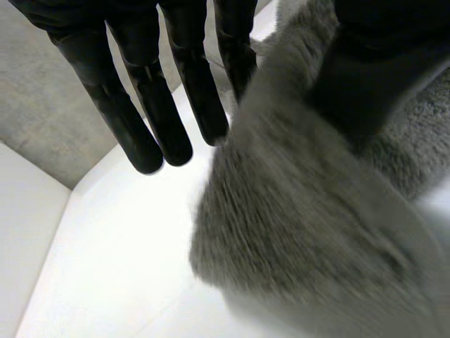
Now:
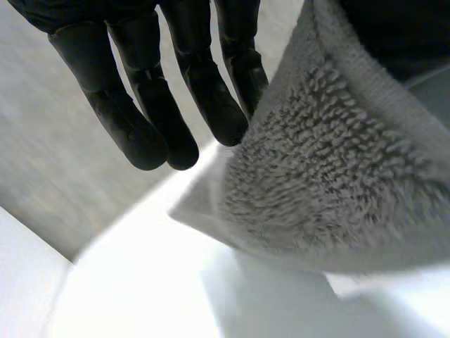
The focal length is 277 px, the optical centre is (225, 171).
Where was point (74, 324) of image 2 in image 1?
[73, 231]
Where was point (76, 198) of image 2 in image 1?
[68, 133]
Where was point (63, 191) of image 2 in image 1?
[55, 127]
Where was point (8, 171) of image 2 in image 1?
[1, 109]
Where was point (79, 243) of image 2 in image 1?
[76, 174]
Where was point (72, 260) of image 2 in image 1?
[72, 188]
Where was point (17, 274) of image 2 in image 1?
[24, 197]
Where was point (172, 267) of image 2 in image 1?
[145, 179]
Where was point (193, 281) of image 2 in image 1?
[159, 187]
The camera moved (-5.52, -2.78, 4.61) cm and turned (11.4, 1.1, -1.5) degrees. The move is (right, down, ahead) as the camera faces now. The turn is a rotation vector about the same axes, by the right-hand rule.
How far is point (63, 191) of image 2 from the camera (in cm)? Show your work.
Match in image 1: (55, 127)
Lens distortion: small
Without the rotation = (55, 127) rotated by (-11.4, -1.1, 1.5) degrees = (50, 178)
Parallax in x = 50 - 63 = -13 px
Pixels from centre = 50 - 225 = -175 px
Depth = (focal length * move right - pixels from centre * move ahead) / parallax = (277 * (-5.52) - (-175) * 4.61) / (-13) = (-1529.04 - (-806.75)) / (-13) = -722.29 / (-13) = 55.6 cm
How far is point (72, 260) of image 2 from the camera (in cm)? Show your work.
Match in image 1: (72, 188)
Lens distortion: small
Without the rotation = (72, 188) rotated by (-11.4, -1.1, 1.5) degrees = (59, 241)
Parallax in y = 241 - 260 = -19 px
Pixels from centre = 241 - 171 = 70 px
Depth = (focal length * move down - pixels from centre * move ahead) / parallax = (277 * (-2.78) - 70 * 4.61) / (-19) = (-770.06 - 322.7) / (-19) = -1092.76 / (-19) = 57.5 cm
